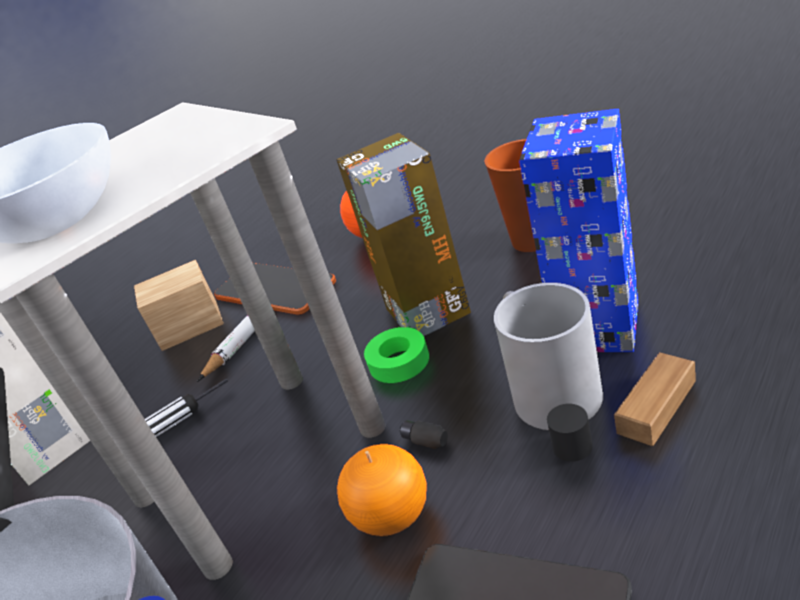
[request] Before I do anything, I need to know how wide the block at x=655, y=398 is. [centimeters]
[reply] ~3.5 centimetres.
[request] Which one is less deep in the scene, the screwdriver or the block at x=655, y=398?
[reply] The block.
